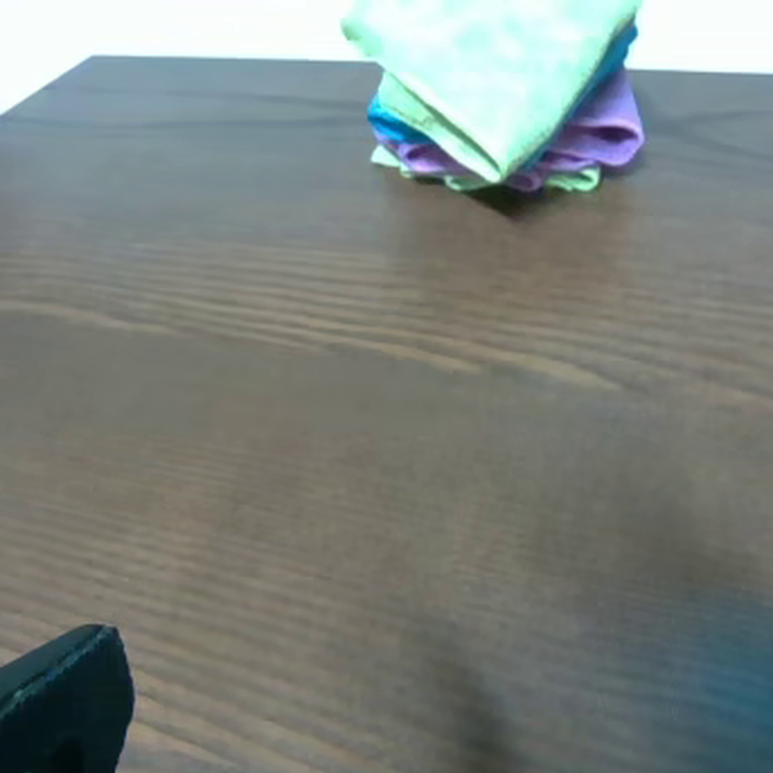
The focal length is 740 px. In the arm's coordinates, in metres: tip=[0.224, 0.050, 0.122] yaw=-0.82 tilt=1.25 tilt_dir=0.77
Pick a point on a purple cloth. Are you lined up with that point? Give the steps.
Purple cloth: at (600, 138)
Where the gripper would land if lowered vertically: below the picture
Gap right in the picture ~ 0.075 m
Gap up in the picture ~ 0.363 m
Picture right, in the arm's axes = (cos(yaw), sin(yaw)) = (cos(-0.82), sin(-0.82)) = (0.682, -0.731)
Picture up, in the arm's axes = (-sin(yaw), cos(yaw)) = (0.731, 0.682)
Move = gap right * picture right + gap up * picture up = 0.075 * (0.682, -0.731) + 0.363 * (0.731, 0.682) = (0.317, 0.193) m
Goal = tip + move = (0.224, 0.050) + (0.317, 0.193) = (0.541, 0.243) m
Distance to move = sqrt(0.317**2 + 0.193**2) = 0.371 m
Lined up (within 0.02 m)? 0.371 >= 0.02, so no
